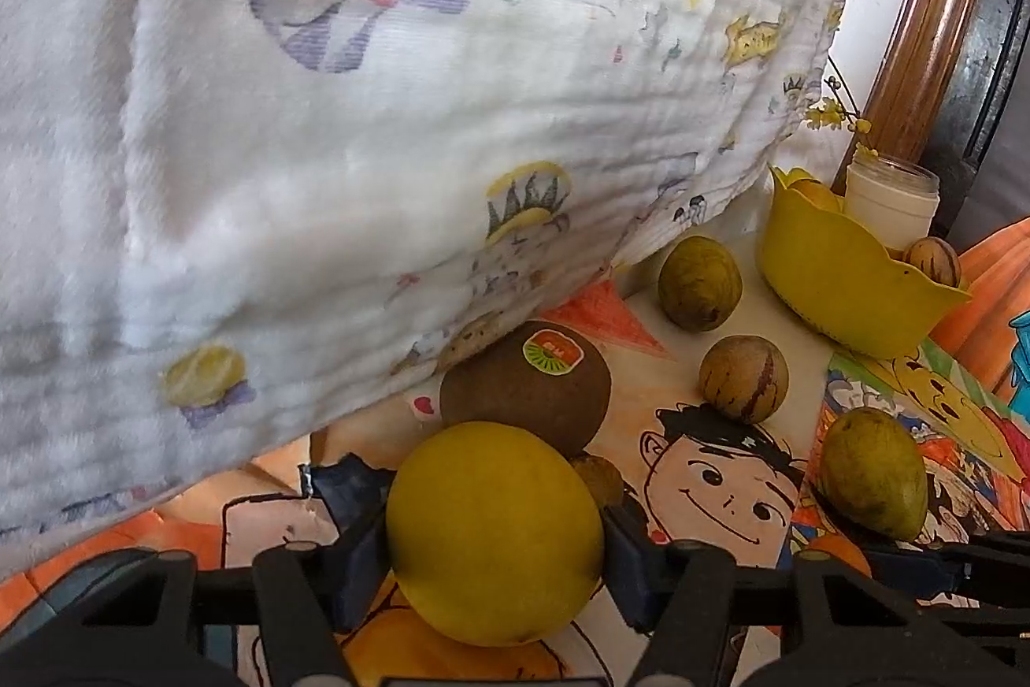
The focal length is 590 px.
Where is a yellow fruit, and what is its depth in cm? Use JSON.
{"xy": [494, 527], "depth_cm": 12.0}
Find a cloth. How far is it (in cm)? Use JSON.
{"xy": [197, 179], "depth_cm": 6.6}
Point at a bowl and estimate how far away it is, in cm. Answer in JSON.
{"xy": [823, 264], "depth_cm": 38.6}
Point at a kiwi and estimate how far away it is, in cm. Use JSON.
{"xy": [542, 381], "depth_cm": 18.3}
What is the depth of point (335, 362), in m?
0.11
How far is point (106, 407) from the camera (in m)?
0.07
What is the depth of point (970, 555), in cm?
15.9
